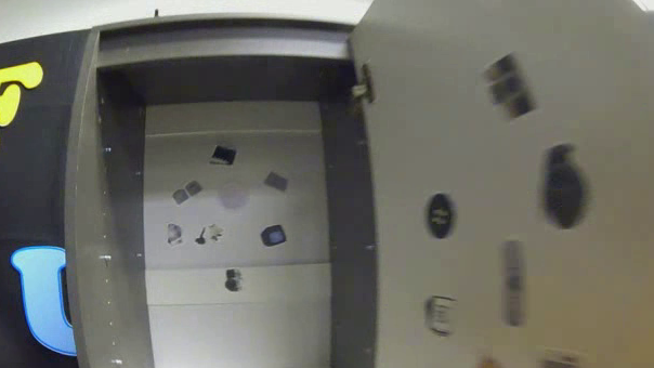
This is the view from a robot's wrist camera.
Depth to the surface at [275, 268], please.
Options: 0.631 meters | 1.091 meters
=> 0.631 meters
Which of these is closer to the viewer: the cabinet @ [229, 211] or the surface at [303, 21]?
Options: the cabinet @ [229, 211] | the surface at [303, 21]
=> the surface at [303, 21]
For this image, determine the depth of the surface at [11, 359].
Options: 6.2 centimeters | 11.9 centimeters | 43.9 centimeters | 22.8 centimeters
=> 43.9 centimeters
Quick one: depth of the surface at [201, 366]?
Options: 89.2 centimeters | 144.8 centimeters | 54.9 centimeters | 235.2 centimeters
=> 54.9 centimeters
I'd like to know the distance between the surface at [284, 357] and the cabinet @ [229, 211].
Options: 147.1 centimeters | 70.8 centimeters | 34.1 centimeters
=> 34.1 centimeters
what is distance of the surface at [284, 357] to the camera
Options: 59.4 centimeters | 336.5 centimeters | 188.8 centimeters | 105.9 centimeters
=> 59.4 centimeters
